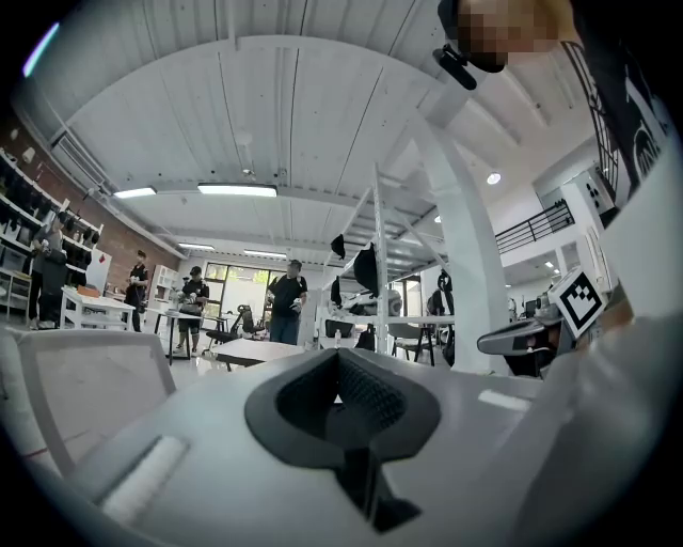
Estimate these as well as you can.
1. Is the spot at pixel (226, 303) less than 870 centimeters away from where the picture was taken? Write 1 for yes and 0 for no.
1
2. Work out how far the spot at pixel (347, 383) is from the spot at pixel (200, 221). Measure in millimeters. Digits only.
4932
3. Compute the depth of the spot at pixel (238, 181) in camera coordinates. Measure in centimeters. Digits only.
221.5
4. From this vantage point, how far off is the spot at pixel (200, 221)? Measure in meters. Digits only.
3.274
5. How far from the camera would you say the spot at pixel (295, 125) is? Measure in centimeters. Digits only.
145.3
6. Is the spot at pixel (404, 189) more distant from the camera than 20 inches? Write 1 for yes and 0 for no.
1
